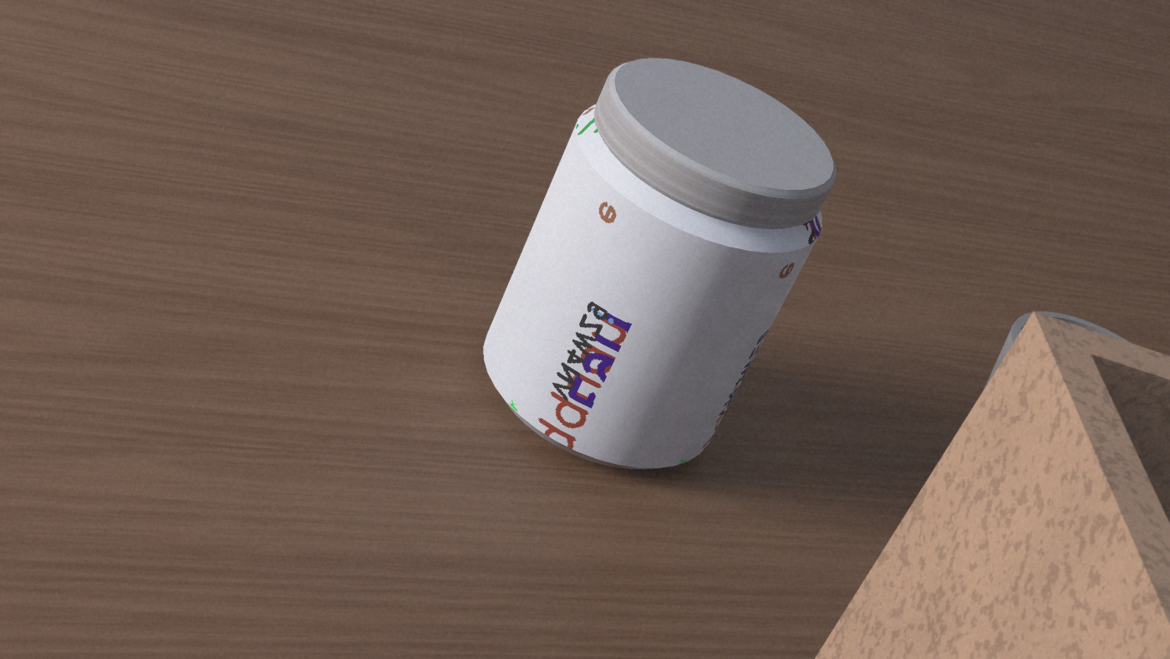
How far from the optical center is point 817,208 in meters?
0.541

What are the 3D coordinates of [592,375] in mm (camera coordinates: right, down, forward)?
(3, 15, 552)

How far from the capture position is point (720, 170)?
0.517 metres

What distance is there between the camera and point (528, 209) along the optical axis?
0.700m

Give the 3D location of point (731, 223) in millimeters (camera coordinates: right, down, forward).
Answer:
(45, -33, 525)

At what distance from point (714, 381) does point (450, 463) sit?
0.091 metres

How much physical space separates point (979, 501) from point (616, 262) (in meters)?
0.275

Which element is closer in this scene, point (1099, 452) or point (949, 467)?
point (1099, 452)

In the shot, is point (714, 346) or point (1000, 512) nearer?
point (1000, 512)

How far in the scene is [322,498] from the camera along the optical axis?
511 mm

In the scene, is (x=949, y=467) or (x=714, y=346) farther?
(x=714, y=346)

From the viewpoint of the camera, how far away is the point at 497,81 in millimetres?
787

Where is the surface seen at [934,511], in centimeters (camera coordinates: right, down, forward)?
(5.8, 3.0, 28.1)

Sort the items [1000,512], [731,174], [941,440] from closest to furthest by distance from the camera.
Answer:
[1000,512] < [731,174] < [941,440]

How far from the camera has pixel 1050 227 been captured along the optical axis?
0.893 m

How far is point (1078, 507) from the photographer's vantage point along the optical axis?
0.238 meters

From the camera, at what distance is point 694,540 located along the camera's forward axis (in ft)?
1.844

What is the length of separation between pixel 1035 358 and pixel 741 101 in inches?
12.34

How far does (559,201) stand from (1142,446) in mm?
298

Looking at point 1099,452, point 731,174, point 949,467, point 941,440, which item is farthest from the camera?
point 941,440

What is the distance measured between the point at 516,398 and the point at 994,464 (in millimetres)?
317

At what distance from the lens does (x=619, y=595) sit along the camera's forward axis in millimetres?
525

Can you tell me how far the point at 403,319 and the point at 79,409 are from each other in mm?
134
